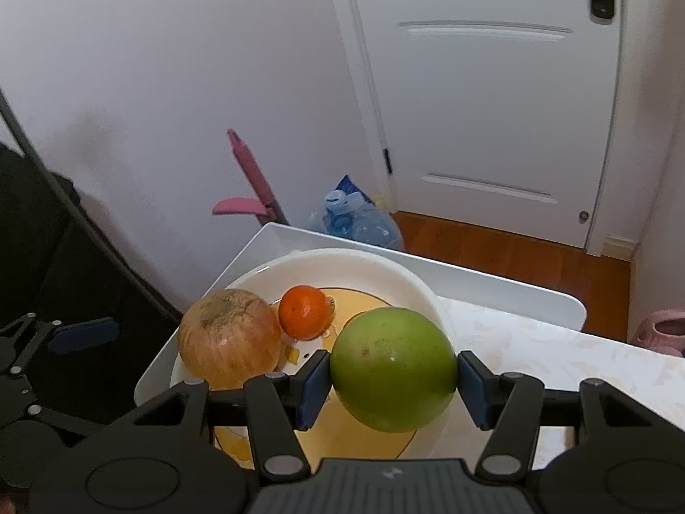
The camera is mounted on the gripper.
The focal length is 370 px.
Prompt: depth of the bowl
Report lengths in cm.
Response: 28.4

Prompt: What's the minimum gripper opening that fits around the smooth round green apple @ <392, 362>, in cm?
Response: 4.5

